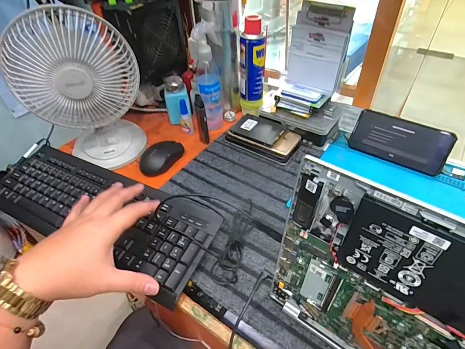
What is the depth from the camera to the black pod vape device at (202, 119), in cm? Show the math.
Edge pixels: (197, 94), (205, 144)
True span across the view ≈ 10.4 cm
Span in pixels = √((205 - 197)² + (144 - 94)²) = 51 px
Focal length ≈ 290 px
Depth = focal length · true span / span in pixels = 290 · 10.4 / 51 = 59.1 cm
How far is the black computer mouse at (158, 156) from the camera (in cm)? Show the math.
Edge pixels: (144, 175), (178, 142)
True span across the view ≈ 9.4 cm
Span in pixels = √((178 - 144)² + (175 - 142)²) = 47 px
Depth = focal length · true span / span in pixels = 290 · 9.4 / 47 = 58.0 cm
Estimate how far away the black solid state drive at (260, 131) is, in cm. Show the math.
Edge pixels: (229, 130), (285, 129)
True span across the view ≈ 11.5 cm
Span in pixels = √((285 - 229)² + (130 - 129)²) = 56 px
Depth = focal length · true span / span in pixels = 290 · 11.5 / 56 = 59.6 cm
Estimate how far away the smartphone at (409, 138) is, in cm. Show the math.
Edge pixels: (355, 124), (448, 156)
True span across the view ≈ 18.2 cm
Span in pixels = √((448 - 355)² + (156 - 124)²) = 98 px
Depth = focal length · true span / span in pixels = 290 · 18.2 / 98 = 53.9 cm
